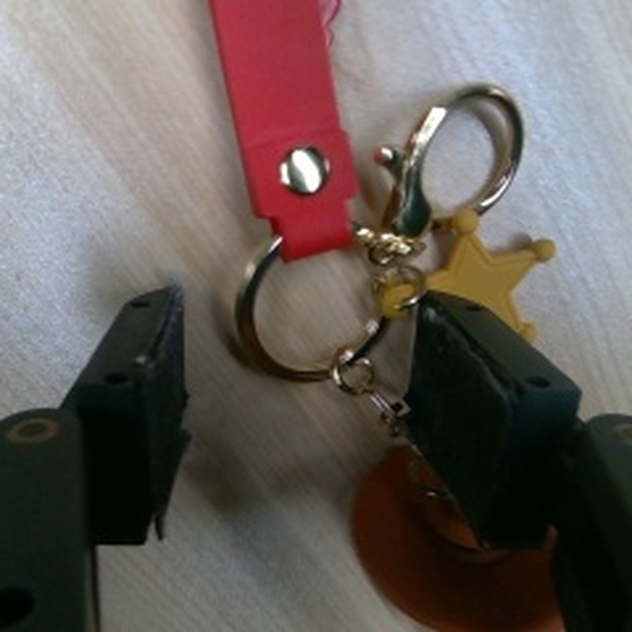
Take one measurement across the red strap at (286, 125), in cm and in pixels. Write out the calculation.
Physical size: about 1.6 cm
Edges: (237, 132), (339, 119)
Apparent size = sqrt((339 - 237)^2 + (132 - 119)^2) = 103 px
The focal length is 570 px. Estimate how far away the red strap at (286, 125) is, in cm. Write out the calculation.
Distance = focal length * physical size / apparent size = 570 * 1.6 / 103 = 8.9 cm
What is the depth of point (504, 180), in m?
0.099
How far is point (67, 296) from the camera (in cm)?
10.3
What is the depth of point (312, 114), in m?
0.091
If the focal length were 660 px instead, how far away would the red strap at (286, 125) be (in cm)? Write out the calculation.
Distance = focal length * physical size / apparent size = 660 * 1.6 / 103 = 10.3 cm
